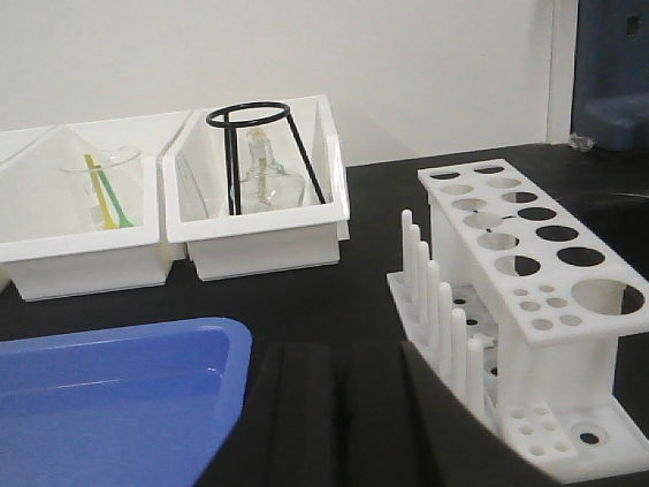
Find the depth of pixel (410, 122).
I'd estimate 0.739 meters.
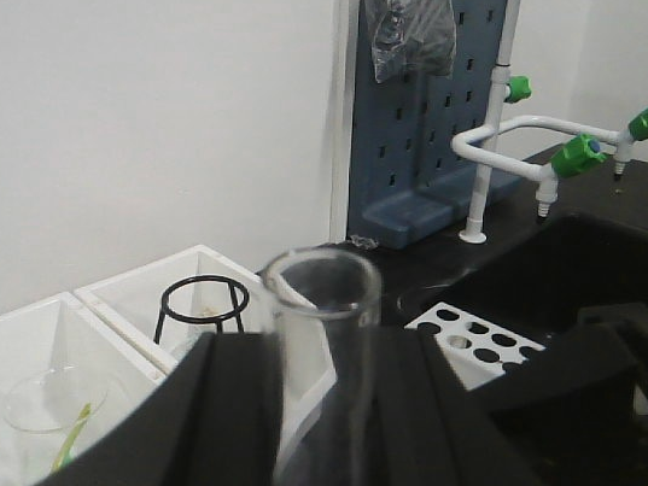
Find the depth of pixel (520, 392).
I'd estimate 0.206 meters.
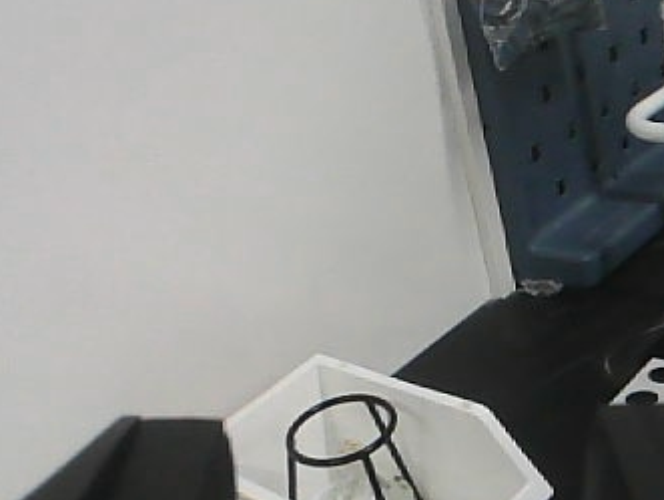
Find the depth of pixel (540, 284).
I'd estimate 1.059 meters.
